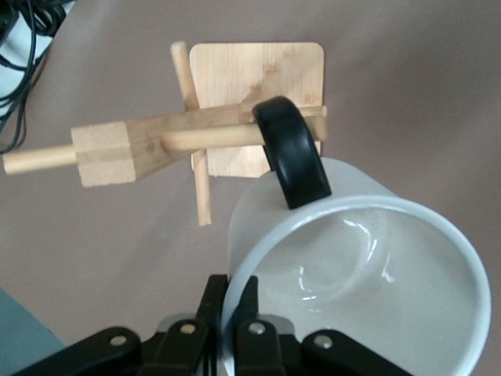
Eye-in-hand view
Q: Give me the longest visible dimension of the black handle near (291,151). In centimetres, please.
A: 3.8 cm
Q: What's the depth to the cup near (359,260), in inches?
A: 8.2 in
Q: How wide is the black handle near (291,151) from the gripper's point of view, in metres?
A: 0.016 m
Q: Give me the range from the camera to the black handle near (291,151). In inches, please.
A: 5.2 in
